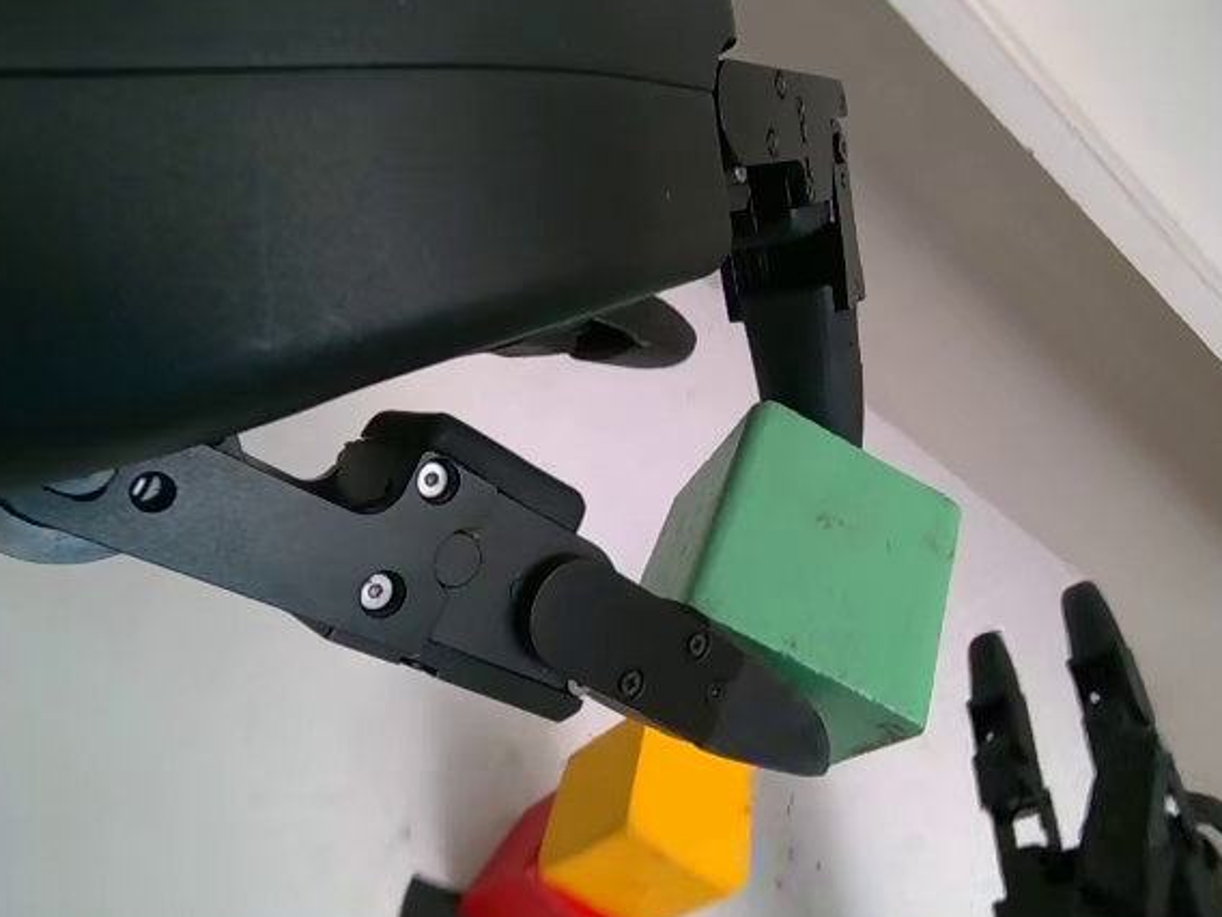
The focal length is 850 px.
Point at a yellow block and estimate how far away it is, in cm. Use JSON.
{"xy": [648, 836], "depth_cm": 23.6}
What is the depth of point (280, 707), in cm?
28.8
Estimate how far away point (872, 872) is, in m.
0.426
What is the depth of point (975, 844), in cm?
49.3
